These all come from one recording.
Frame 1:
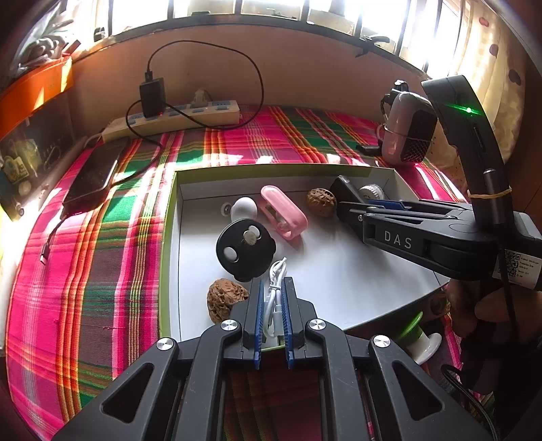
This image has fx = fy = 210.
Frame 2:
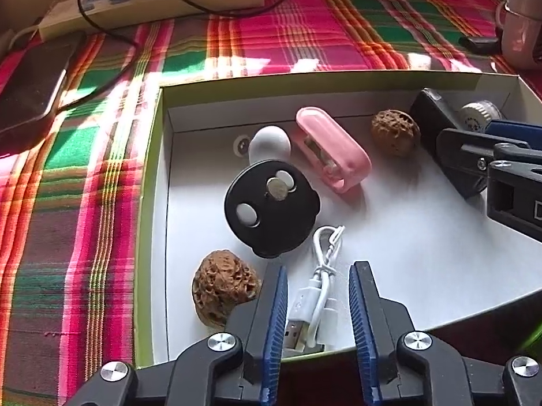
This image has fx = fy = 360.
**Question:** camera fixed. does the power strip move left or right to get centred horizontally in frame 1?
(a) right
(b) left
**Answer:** (a) right

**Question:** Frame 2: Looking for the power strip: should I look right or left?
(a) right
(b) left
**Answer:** (b) left

